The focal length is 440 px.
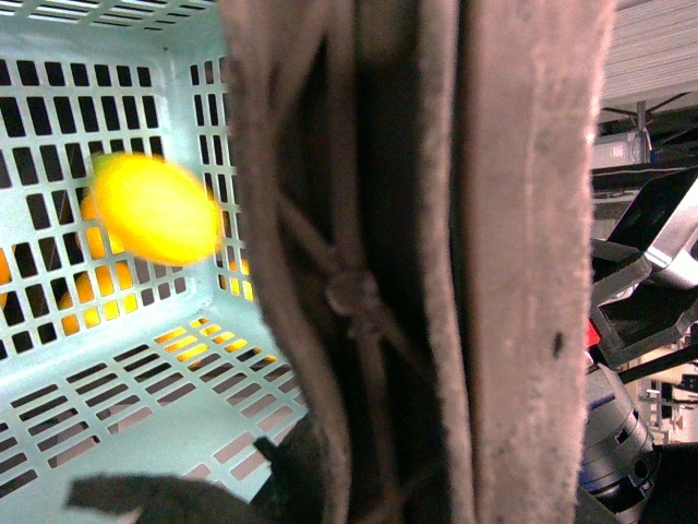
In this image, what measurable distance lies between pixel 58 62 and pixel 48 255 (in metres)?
0.120

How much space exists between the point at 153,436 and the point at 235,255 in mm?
144

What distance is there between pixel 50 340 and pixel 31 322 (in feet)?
0.078

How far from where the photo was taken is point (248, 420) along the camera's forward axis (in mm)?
250

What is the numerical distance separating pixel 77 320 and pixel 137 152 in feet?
0.407

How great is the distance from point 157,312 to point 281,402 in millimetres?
141

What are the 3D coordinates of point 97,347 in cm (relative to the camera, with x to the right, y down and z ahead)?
(-18.1, 5.7, 31.1)

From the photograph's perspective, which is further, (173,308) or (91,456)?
(173,308)

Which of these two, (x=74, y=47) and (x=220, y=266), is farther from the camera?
(x=220, y=266)

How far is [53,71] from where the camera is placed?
26.4 cm

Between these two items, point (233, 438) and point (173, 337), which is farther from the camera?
point (173, 337)

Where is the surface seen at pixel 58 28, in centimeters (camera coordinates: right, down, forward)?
(-16.3, -13.4, 24.2)

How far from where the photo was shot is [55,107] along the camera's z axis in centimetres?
26.3

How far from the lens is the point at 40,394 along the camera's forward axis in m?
0.276

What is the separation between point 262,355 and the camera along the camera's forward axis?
0.999ft

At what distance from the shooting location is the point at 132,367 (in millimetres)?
298

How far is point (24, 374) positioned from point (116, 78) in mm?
203

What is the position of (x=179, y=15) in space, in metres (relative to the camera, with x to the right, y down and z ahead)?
(-0.098, -0.146, 0.249)

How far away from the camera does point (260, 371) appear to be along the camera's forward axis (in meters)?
0.289

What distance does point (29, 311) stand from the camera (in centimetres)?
27.6

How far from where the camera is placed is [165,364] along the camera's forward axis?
300 millimetres
